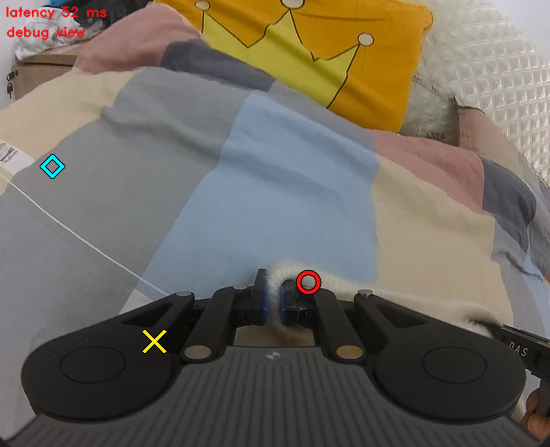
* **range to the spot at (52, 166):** 0.143 m.
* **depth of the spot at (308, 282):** 0.137 m.
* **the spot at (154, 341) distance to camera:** 0.062 m.
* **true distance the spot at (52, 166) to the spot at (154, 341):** 0.176 m.
